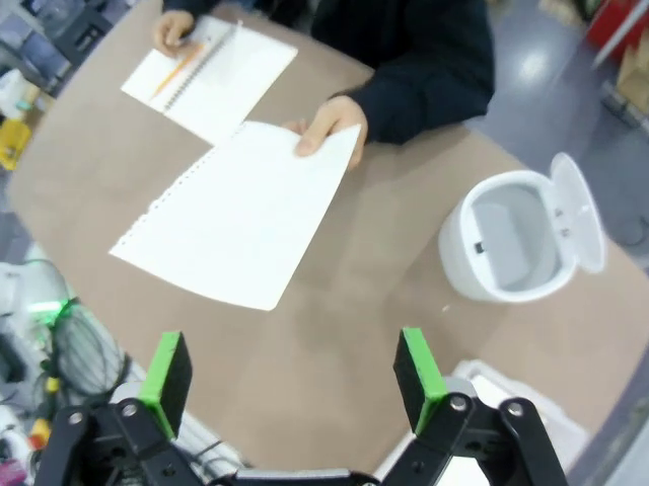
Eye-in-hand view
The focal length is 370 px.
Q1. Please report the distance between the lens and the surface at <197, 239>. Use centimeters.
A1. The surface at <197, 239> sits about 25.2 centimeters away.

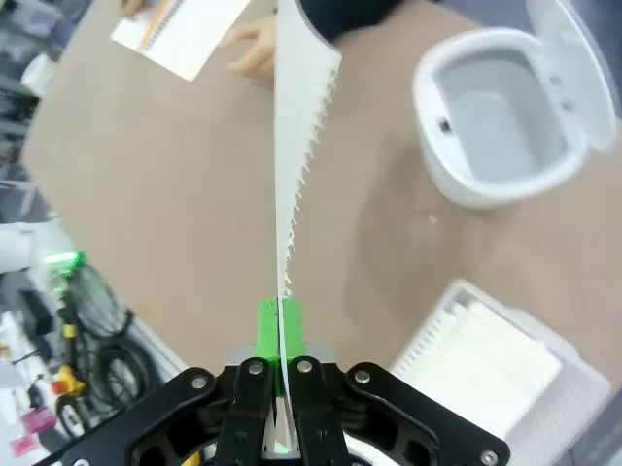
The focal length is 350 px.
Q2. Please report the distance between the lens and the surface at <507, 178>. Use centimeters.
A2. The surface at <507, 178> sits about 33.3 centimeters away.

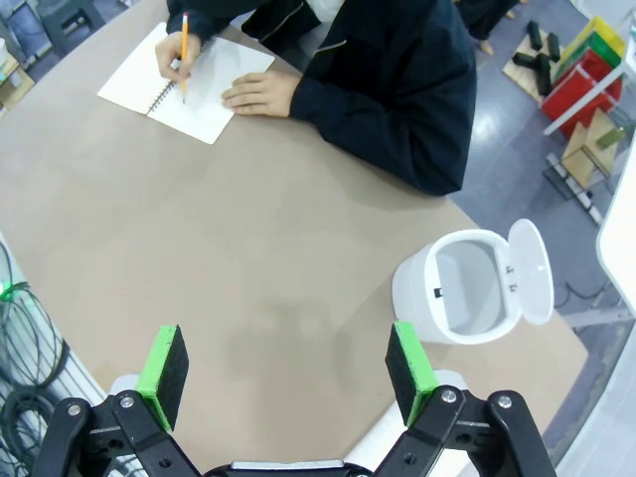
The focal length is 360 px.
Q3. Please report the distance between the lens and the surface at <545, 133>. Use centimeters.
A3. The surface at <545, 133> sits about 168.9 centimeters away.

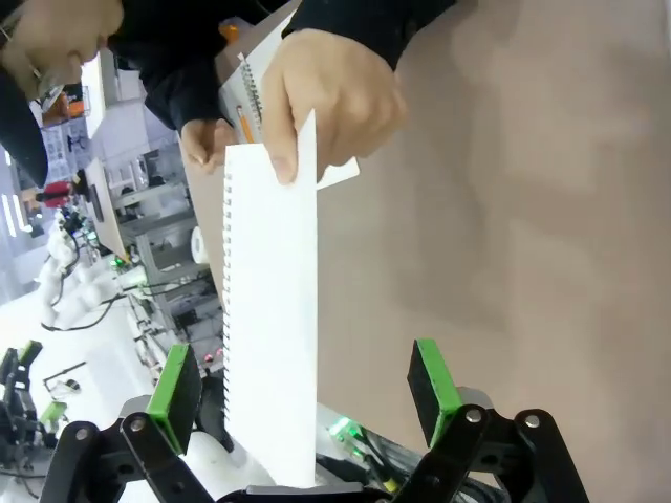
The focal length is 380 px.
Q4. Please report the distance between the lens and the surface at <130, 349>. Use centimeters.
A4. The surface at <130, 349> sits about 211.2 centimeters away.

